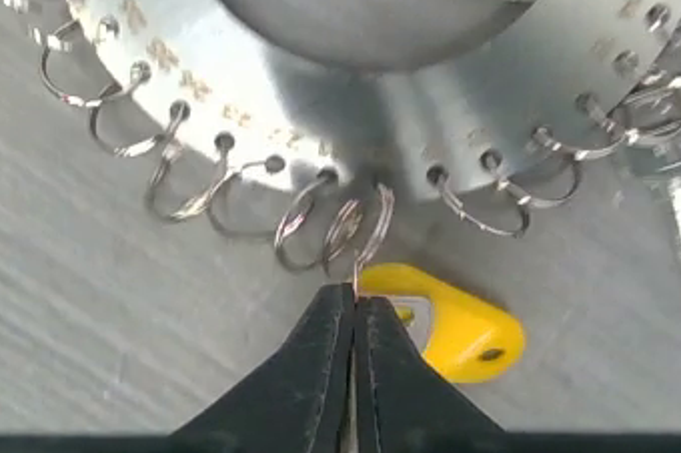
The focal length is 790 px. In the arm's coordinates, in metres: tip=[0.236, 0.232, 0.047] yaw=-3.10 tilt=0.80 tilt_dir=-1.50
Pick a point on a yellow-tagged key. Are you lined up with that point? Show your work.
Yellow-tagged key: at (471, 341)
Going straight down, the gripper lands at: (350, 316)
Error right in the image ≈ 0.025 m
Error up in the image ≈ -0.009 m
Image right, in the arm's axes = (cos(yaw), sin(yaw)) = (cos(-3.10), sin(-3.10)) = (-0.999, -0.042)
Image up, in the arm's axes = (-sin(yaw), cos(yaw)) = (0.042, -0.999)
Move = error right × image right + error up × image up = 0.025 × (-0.999, -0.042) + (-0.009) × (0.042, -0.999) = (-0.025, 0.008) m
Target = tip + move = (0.236, 0.232) + (-0.025, 0.008) = (0.211, 0.240) m
Distance to move = √((-0.025)² + 0.008²) = 0.026 m
Lined up (within 0.02 m)? 0.026 ≥ 0.02, so no
